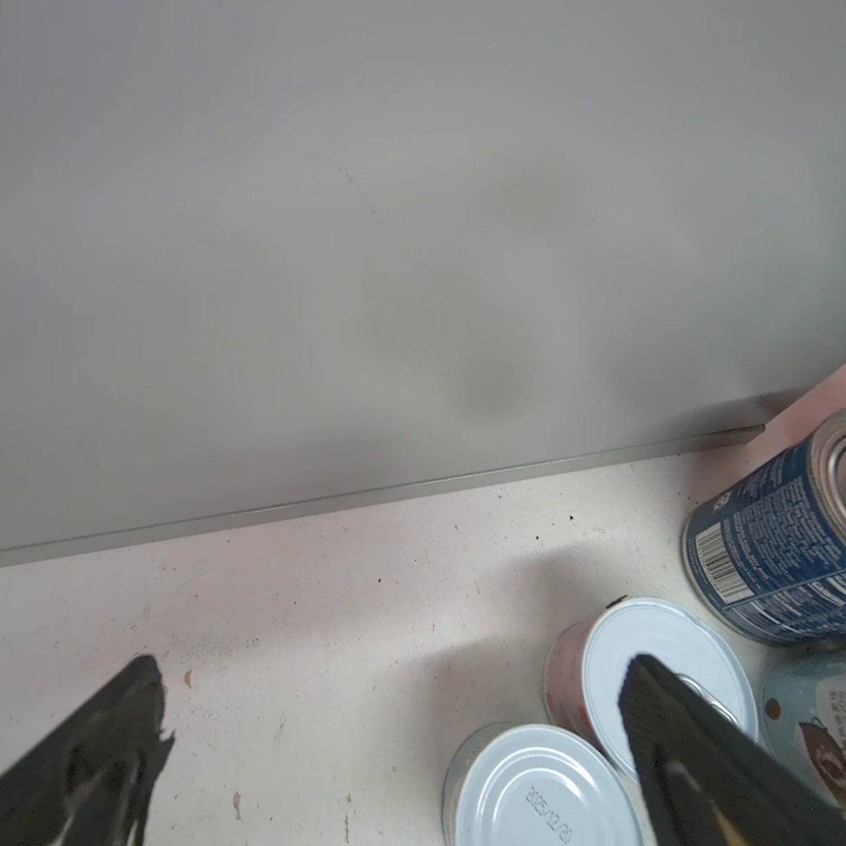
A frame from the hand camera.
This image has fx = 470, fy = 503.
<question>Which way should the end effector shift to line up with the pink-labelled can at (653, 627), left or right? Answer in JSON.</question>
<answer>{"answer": "right"}</answer>
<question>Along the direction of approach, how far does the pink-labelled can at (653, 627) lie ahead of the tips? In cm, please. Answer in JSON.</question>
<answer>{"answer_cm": 9.3}</answer>
